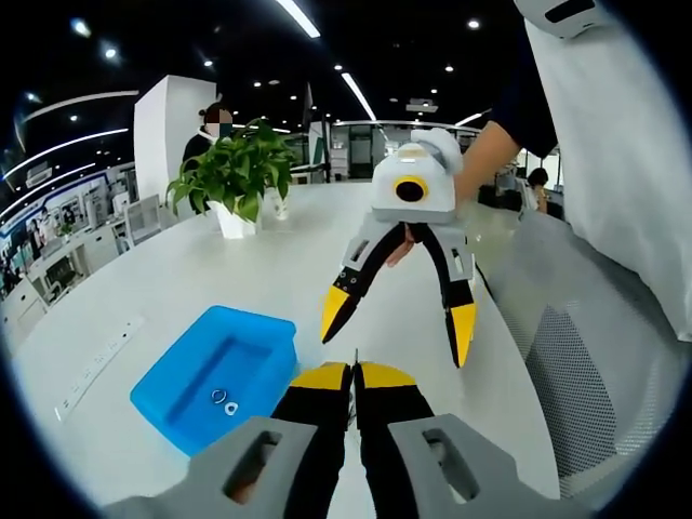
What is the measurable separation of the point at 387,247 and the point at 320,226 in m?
0.49

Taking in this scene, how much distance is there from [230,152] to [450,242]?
0.57 m

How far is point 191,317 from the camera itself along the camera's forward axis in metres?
0.29

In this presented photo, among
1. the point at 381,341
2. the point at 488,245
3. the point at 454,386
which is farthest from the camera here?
the point at 488,245

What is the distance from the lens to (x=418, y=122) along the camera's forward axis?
497.2cm

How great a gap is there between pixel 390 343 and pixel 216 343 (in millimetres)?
216

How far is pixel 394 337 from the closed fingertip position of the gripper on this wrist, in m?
0.16

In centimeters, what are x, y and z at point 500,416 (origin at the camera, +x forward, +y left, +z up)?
(14.5, -14.4, -15.1)

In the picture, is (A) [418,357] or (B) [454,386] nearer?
(B) [454,386]

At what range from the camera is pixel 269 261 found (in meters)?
0.47

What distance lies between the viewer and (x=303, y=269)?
43.6 centimetres

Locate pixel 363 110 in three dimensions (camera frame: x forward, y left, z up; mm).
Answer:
(4837, -332, 3738)

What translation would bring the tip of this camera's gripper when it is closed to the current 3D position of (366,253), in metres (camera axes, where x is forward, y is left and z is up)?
(0.093, -0.011, 0.065)

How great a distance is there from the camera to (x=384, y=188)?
0.18 m

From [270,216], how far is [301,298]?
57.9cm

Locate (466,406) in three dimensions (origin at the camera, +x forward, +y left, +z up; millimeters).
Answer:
(167, -112, -141)

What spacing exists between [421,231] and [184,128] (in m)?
3.48

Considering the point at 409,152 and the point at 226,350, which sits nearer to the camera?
the point at 409,152

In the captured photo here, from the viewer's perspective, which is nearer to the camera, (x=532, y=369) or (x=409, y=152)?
(x=409, y=152)

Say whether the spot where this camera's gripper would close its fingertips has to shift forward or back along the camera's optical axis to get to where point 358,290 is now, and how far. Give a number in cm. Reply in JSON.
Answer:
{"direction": "forward", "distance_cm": 8.4}

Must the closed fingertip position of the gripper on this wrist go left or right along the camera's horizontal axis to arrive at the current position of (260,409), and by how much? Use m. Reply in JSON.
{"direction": "left", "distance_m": 0.080}

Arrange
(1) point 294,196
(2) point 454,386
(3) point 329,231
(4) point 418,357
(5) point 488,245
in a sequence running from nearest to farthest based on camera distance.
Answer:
(2) point 454,386, (4) point 418,357, (3) point 329,231, (1) point 294,196, (5) point 488,245

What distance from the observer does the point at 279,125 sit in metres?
4.64

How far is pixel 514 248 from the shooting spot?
0.32 metres

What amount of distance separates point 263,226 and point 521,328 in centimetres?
73.6

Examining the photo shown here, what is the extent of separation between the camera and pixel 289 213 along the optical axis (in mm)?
850

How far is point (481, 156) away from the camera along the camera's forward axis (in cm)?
25.1
